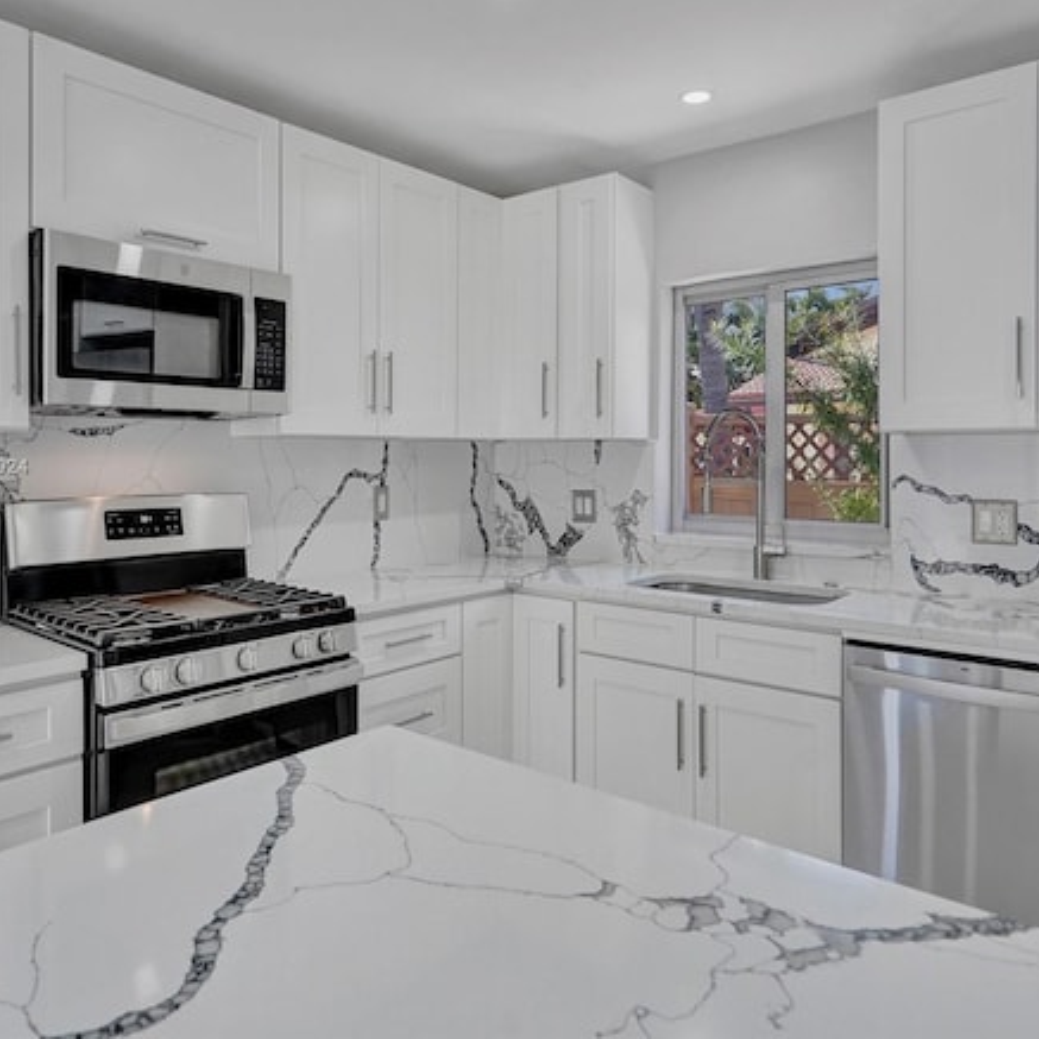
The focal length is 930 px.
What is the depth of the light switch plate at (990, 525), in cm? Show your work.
Edge pixels: (970, 522), (1018, 522)
Physical size ≈ 13.6 cm
Size in the image = 1018 − 970 = 48 px
Distance = focal length × physical size ÷ size in the image = 930 × 13.6 ÷ 48 = 263.5 cm
